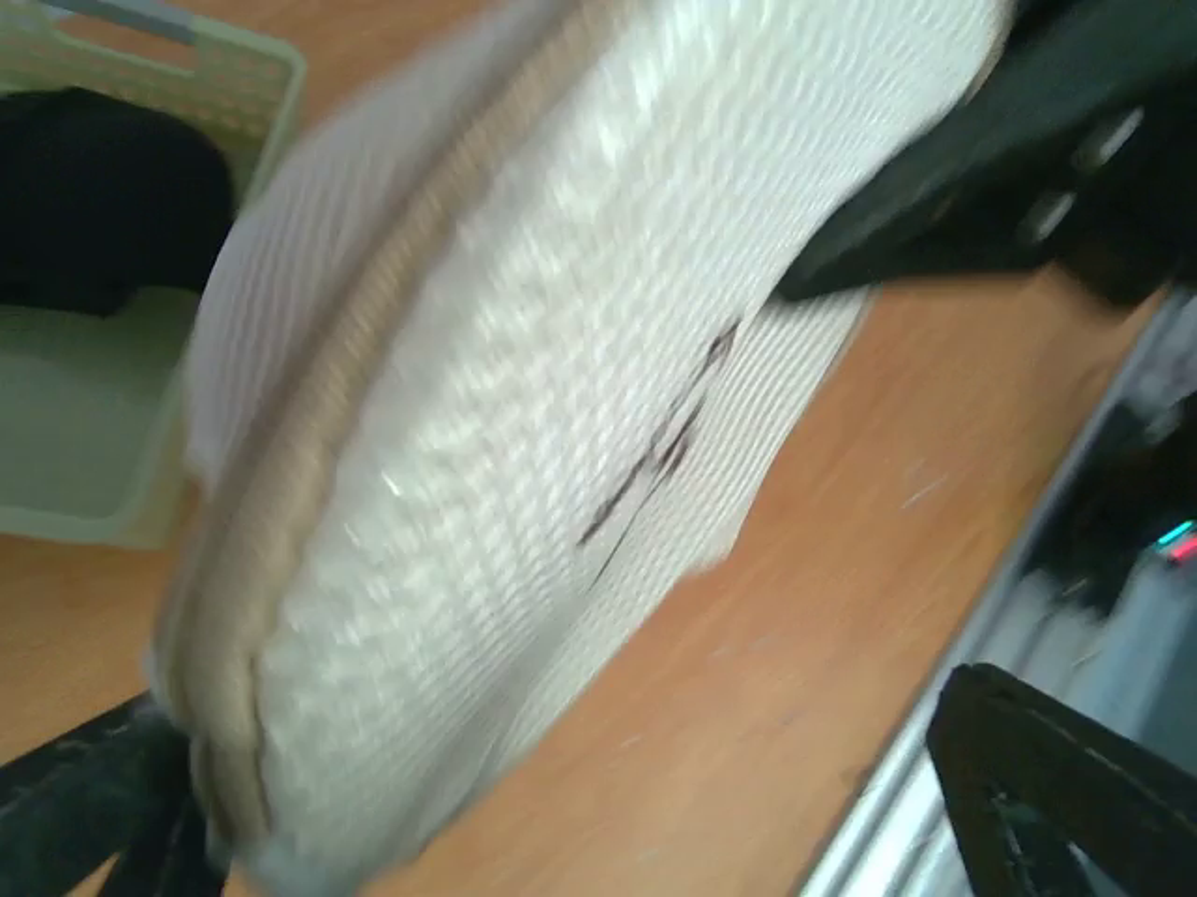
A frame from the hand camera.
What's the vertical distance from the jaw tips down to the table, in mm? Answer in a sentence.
I'd estimate 320 mm.
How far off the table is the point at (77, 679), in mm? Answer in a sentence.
Its height is 0 mm.
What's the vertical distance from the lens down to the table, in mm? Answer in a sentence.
The camera is at 417 mm.
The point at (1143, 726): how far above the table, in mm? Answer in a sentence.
It's 0 mm up.
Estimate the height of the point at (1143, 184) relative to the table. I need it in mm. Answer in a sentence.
It's 326 mm up.
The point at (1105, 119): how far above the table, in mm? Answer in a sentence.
Its height is 345 mm.
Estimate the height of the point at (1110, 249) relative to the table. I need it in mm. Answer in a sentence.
It's 315 mm up.
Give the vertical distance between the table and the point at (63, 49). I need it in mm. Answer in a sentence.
Its height is 53 mm.
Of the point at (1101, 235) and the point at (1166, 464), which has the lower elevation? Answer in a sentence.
The point at (1166, 464) is lower.
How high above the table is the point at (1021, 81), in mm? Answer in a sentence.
Its height is 344 mm.
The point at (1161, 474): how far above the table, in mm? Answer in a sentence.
Its height is 53 mm.
